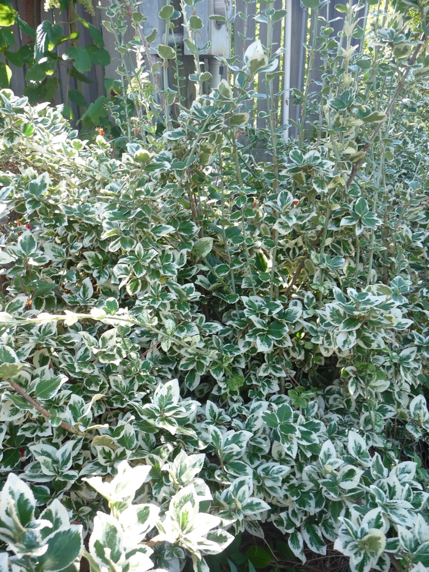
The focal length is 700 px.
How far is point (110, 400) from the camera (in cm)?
82.4
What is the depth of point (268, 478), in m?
0.782
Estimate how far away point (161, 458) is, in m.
0.743
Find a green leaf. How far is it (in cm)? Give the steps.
Position in the image: (62, 549)
Endpoints: (43, 571), (81, 526)
Size in pixels = sqrt((81 - 43)^2 + (571 - 526)^2) = 59 px
Real size ≈ 4.8 cm
Depth = focal length * real size / size in pixels = 700 * 4.8 / 59 = 56.9 cm
